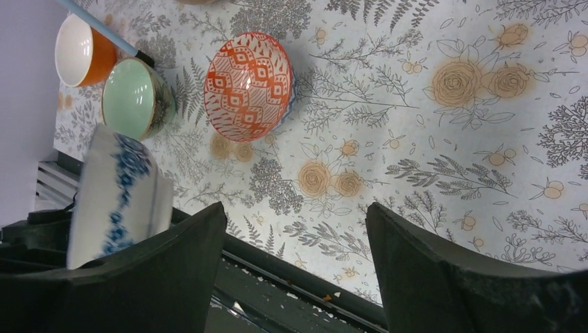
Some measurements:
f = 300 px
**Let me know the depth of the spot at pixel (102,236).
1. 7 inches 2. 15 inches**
1. 7 inches

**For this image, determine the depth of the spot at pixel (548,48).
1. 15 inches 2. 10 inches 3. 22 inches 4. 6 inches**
2. 10 inches

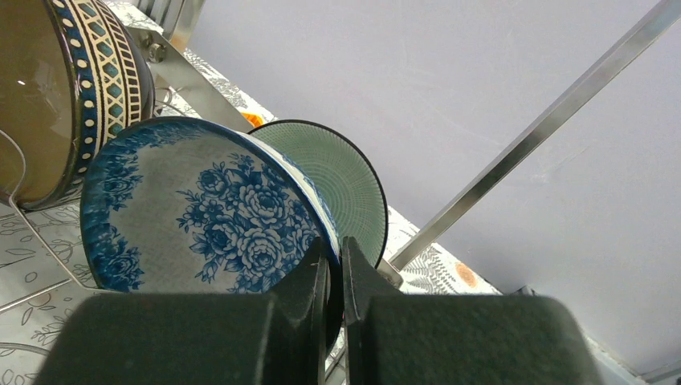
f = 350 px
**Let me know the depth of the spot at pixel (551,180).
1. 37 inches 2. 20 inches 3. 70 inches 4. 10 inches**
2. 20 inches

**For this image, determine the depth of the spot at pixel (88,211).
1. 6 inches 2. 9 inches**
1. 6 inches

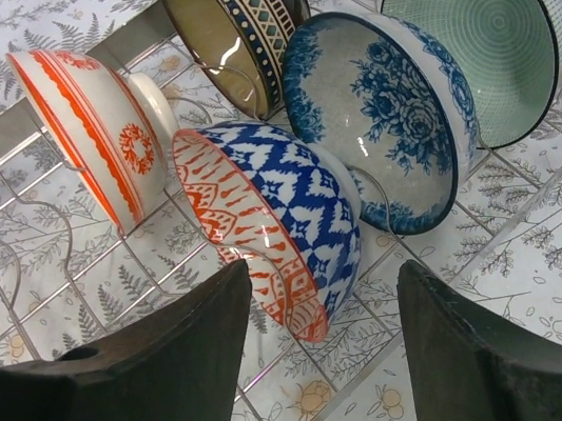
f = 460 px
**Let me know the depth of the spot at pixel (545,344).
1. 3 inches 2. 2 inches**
1. 3 inches

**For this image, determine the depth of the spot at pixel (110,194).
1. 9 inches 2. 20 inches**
1. 9 inches

